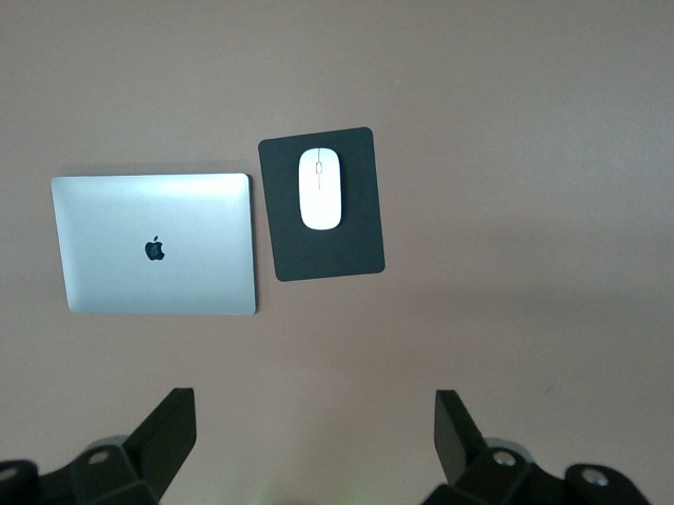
- Wider than 50 centimetres? I mean the silver laptop. Answer yes or no.
- no
- What's the range from the camera to the silver laptop, in centimetres?
- 61.5 centimetres
- is the white mouse over 14 centimetres wide
Answer yes or no.
- no
- Guess the length of the white mouse. Give it in centimetres.
- 11.4 centimetres
